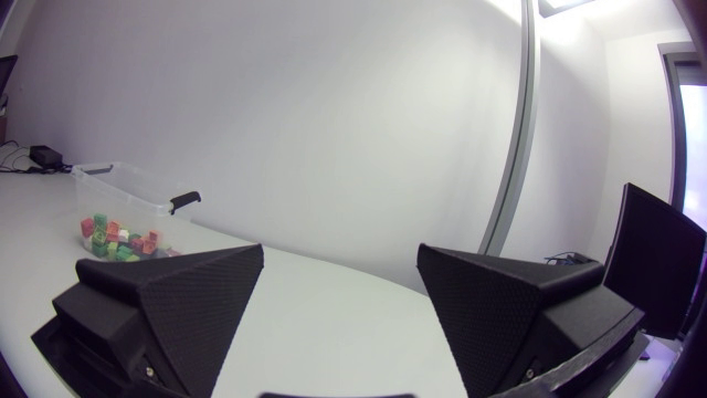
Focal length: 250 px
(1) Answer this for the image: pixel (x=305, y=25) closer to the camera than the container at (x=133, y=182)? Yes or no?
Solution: No.
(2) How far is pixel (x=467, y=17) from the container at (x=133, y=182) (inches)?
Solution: 49.1 in.
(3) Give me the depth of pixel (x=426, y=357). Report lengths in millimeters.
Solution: 397 mm.
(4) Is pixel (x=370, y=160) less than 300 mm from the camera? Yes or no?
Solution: No.
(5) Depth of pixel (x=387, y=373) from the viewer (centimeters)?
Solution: 34.0 cm.
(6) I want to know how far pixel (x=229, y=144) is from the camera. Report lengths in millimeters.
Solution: 711 mm.
